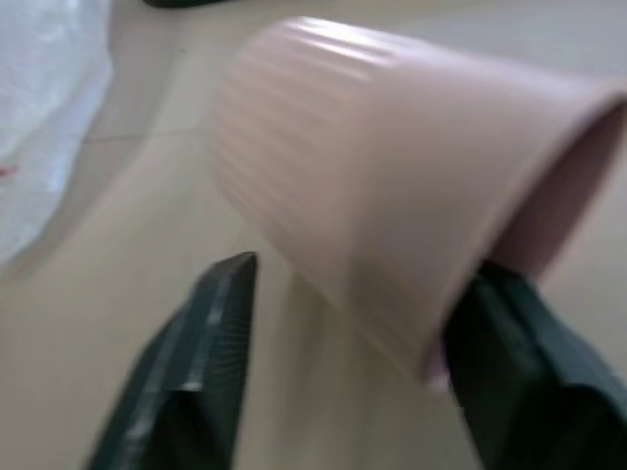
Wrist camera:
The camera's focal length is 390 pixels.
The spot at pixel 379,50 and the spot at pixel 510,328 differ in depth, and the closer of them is the spot at pixel 510,328.
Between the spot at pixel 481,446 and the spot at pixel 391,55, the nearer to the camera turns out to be the spot at pixel 481,446.
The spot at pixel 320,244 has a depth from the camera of 8.6 centimeters.
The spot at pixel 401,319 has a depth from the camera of 7.5 centimeters.
